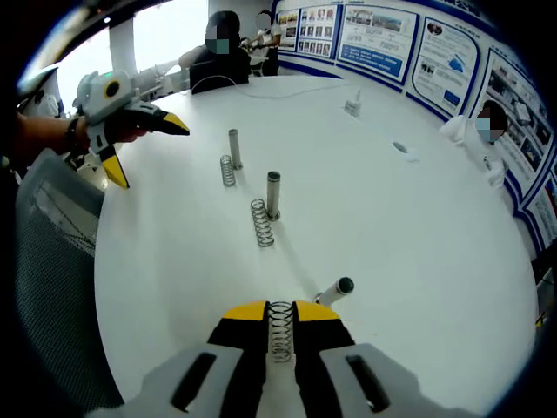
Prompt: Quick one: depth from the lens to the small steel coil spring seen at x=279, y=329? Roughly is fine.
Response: 13 cm

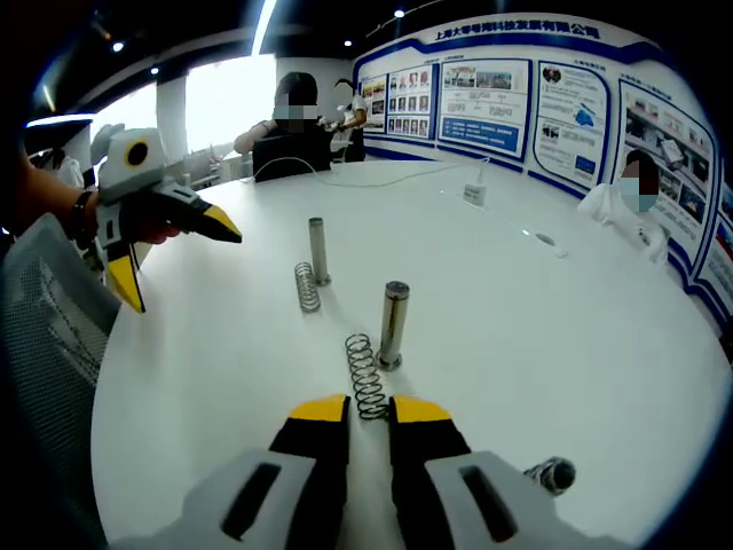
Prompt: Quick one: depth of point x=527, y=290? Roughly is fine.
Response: 21 cm

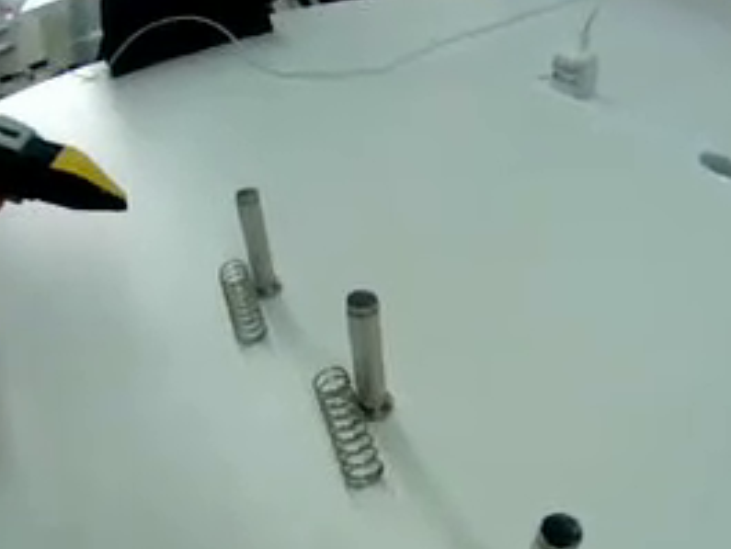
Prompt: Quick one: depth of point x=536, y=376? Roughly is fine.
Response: 24 cm

